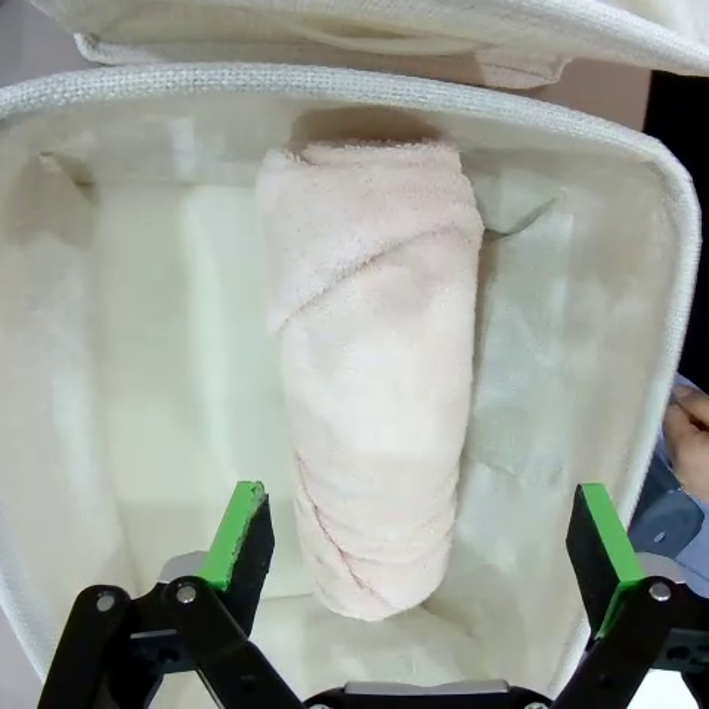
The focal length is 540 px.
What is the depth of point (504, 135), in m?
0.14
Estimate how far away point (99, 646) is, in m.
0.07
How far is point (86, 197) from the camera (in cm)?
18.0
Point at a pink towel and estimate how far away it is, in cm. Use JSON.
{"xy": [372, 371], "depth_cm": 16.9}
